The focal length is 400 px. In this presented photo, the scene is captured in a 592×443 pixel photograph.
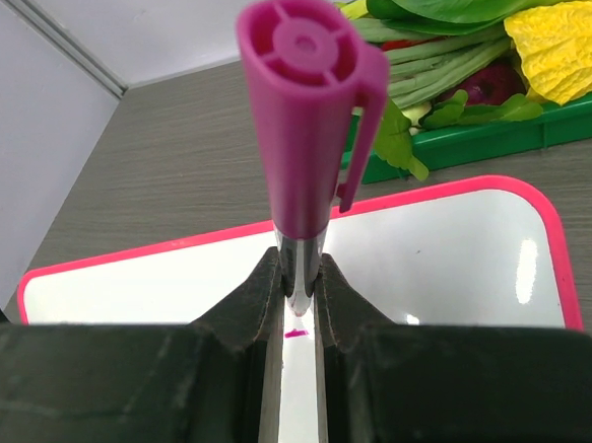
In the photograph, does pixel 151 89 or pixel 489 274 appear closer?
pixel 489 274

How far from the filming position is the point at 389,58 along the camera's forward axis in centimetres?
34.8

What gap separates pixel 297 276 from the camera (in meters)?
0.106

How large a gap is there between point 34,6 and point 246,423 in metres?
0.892

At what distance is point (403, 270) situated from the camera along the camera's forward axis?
0.175 meters

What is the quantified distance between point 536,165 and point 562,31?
112 millimetres

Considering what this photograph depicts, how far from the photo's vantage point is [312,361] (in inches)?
7.97

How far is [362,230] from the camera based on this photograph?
181mm

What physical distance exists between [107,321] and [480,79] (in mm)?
336

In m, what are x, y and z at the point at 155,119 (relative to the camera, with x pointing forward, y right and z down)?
(0.698, -0.245, -0.180)

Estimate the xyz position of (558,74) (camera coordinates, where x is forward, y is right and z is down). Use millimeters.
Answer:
(260, 178, -100)

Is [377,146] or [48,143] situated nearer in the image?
[377,146]

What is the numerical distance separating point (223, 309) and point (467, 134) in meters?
0.282

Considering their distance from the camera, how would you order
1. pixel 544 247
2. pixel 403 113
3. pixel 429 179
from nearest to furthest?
pixel 544 247 < pixel 403 113 < pixel 429 179

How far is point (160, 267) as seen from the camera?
0.773 ft

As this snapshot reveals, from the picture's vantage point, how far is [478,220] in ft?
0.520

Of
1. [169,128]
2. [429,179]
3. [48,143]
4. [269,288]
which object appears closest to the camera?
[269,288]

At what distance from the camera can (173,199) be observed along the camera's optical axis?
56.2 centimetres

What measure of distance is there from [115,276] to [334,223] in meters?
0.151

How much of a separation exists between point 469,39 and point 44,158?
28.93 inches

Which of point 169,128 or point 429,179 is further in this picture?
point 169,128

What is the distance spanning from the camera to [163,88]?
0.742 meters

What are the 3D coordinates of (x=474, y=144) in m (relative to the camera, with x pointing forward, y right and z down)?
(0.326, 0.150, -0.065)
